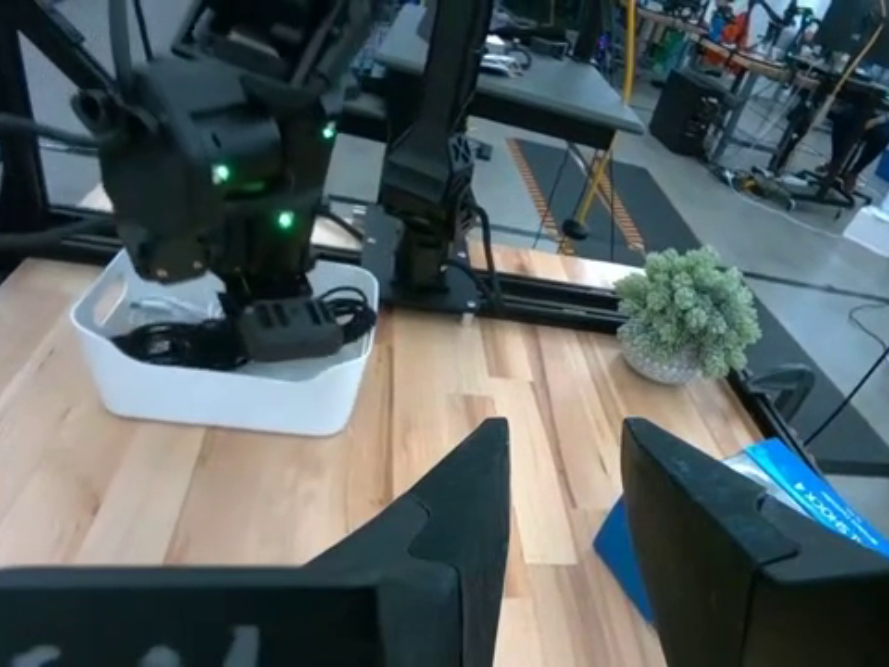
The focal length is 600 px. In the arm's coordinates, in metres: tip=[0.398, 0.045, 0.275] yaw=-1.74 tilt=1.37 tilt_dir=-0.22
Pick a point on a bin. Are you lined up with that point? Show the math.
Bin: pixel (226, 380)
Spot straight below the gripper: below the picture
Error right in the picture ≈ -0.162 m
Error up in the picture ≈ 0.252 m
Picture right, in the arm's axes = (cos(yaw), sin(yaw)) = (cos(-1.74), sin(-1.74)) = (-0.168, -0.986)
Picture up, in the arm's axes = (-sin(yaw), cos(yaw)) = (0.986, -0.168)
Move = error right × picture right + error up × picture up = -0.162 × (-0.168, -0.986) + 0.252 × (0.986, -0.168) = (0.276, 0.117) m
Goal = tip + move = (0.398, 0.045) + (0.276, 0.117) = (0.674, 0.162) m
Length of the move = √(0.276² + 0.117²) = 0.300 m
Lined up (within 0.02 m)? 0.300 ≥ 0.02, so no
